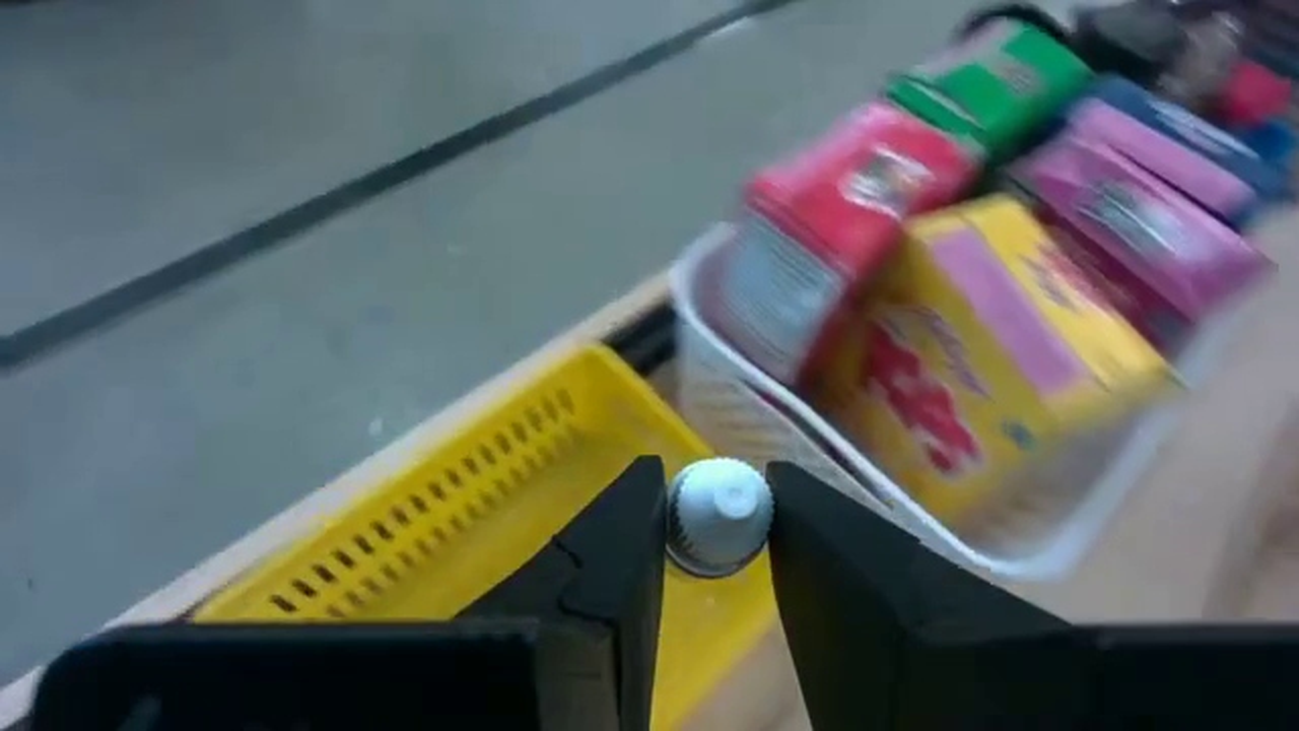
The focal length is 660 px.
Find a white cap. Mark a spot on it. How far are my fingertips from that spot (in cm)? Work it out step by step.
Where the fingertips would meet: pixel (716, 486), depth ~ 11.0 cm
White cap: pixel (715, 514), depth ~ 9.2 cm
Ahead = object depth - fingertip depth = 9.2 - 11.0 = -1.8 cm
Right of the fingertips ~ -0.2 cm
Down from the fingertips ~ 0.1 cm
Distance = sqrt(ahead**2 + right**2 + down**2) = sqrt((-1.8)**2 + (-0.2)**2 + 0.1**2) = 1.8 cm
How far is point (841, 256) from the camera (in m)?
0.18
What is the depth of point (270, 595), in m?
0.20
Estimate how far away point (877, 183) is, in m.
0.19
